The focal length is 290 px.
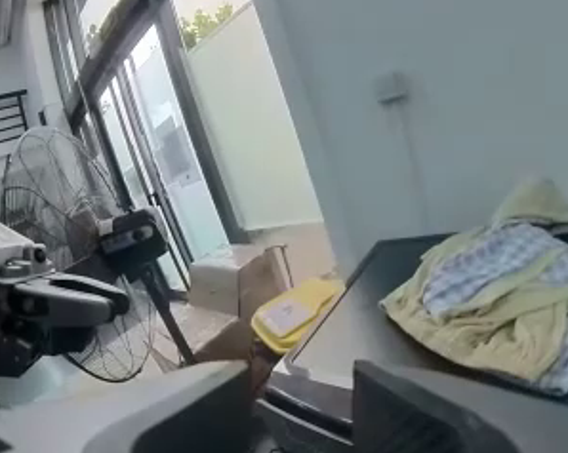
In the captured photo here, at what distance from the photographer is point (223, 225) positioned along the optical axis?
1.975 m

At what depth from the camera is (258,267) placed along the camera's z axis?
4.748 feet

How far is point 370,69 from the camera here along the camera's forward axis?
78.9 cm

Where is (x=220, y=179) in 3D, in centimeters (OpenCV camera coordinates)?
(-42.7, -31.0, 188.1)

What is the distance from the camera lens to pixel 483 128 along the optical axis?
0.660 metres

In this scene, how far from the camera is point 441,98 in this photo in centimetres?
70.0

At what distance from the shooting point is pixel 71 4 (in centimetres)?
229.6

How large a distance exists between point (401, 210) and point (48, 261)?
914 mm

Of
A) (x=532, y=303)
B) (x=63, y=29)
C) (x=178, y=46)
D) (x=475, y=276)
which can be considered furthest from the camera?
(x=63, y=29)

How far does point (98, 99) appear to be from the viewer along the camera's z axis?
2.601 metres

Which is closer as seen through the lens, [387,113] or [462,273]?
[462,273]

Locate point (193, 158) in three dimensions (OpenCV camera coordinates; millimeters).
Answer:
(-638, -472, 1946)

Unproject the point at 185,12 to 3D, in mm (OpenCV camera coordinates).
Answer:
(-649, -1374, 1548)

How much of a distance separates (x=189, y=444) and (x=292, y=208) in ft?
5.175

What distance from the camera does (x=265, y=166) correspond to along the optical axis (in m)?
1.630

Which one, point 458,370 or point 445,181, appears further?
point 445,181

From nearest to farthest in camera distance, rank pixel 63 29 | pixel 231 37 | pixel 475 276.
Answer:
1. pixel 475 276
2. pixel 231 37
3. pixel 63 29

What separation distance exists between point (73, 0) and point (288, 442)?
13.619 ft

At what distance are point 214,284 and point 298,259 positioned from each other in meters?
0.488

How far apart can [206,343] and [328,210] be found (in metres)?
0.796

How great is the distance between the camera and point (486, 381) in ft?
0.781

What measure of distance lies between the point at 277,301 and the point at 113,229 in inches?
28.69

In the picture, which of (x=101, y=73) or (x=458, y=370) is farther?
(x=101, y=73)
